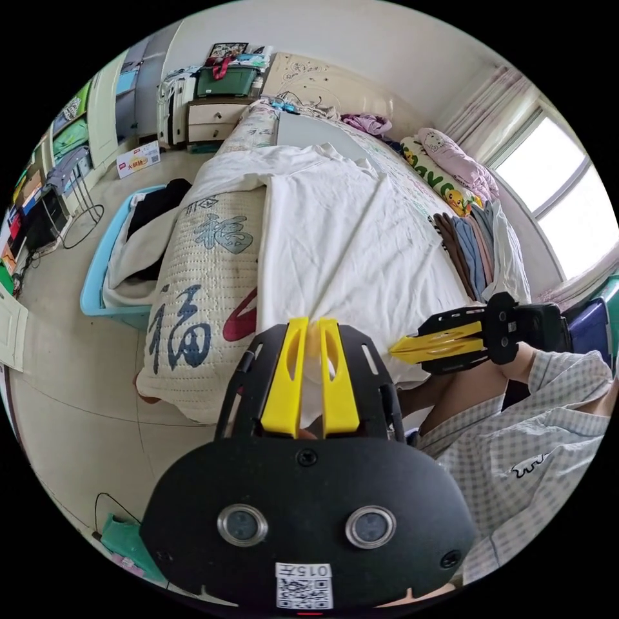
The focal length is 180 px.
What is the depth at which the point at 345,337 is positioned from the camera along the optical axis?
0.103 m

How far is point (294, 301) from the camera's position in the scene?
20.8 cm

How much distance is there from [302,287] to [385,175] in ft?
1.998

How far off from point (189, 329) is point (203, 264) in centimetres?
8.9

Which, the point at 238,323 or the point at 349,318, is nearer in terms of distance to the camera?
the point at 238,323

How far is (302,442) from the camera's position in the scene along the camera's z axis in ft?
0.162

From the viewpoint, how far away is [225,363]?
16.8 cm

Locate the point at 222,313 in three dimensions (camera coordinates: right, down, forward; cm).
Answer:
(-10.1, -0.2, 18.5)

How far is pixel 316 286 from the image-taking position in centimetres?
22.9

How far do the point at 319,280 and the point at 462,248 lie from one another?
591 mm

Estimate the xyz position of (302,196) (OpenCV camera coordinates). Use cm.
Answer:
(-2.2, -22.2, 29.9)

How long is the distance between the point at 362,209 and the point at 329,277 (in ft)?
0.764

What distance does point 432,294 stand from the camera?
325 mm

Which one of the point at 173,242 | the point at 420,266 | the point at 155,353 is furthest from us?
the point at 420,266

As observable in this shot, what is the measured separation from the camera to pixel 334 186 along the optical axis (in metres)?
0.359

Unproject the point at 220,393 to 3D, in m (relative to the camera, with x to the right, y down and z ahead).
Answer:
(-0.096, 0.082, 0.163)

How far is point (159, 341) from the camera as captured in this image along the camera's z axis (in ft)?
0.529

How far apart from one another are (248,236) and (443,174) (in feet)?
5.439

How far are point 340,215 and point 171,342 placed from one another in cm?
33.9

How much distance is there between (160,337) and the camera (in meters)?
0.163

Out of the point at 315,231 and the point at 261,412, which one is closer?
the point at 261,412

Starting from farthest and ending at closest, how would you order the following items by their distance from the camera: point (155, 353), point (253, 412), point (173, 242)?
1. point (173, 242)
2. point (155, 353)
3. point (253, 412)

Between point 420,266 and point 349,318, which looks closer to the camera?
point 349,318
